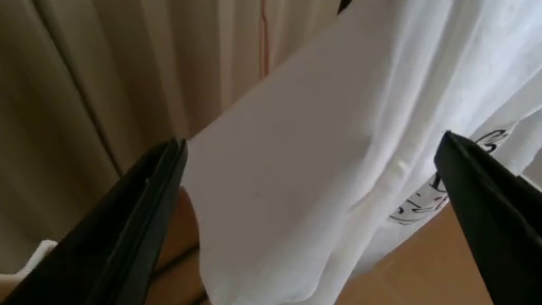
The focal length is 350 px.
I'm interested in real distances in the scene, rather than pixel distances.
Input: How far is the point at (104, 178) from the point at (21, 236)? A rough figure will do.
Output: 0.30 m.
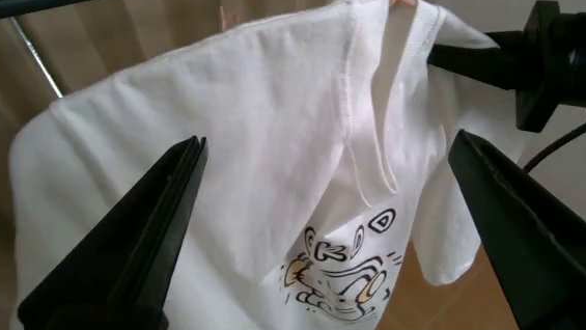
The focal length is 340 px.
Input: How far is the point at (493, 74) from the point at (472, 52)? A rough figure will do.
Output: 0.02 m.
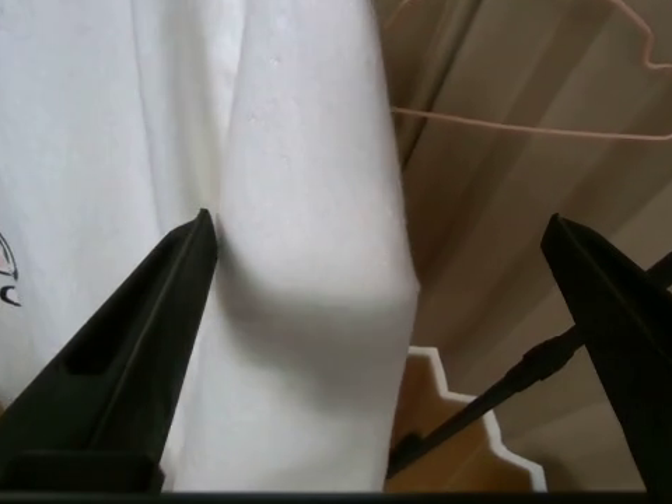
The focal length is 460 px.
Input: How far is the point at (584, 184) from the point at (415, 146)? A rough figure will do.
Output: 0.37 m.
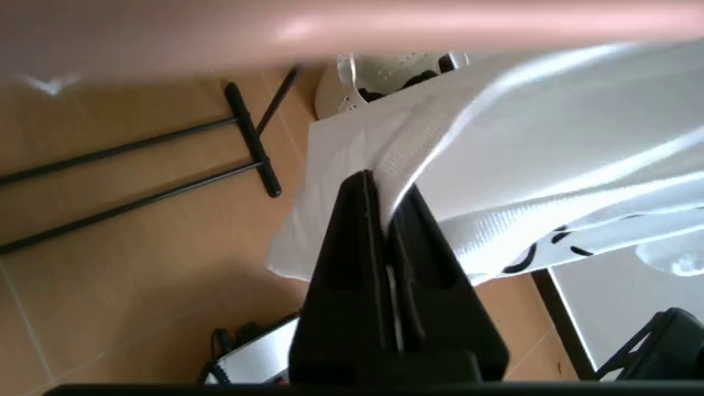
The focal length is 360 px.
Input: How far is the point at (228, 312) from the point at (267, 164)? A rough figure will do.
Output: 0.47 m.
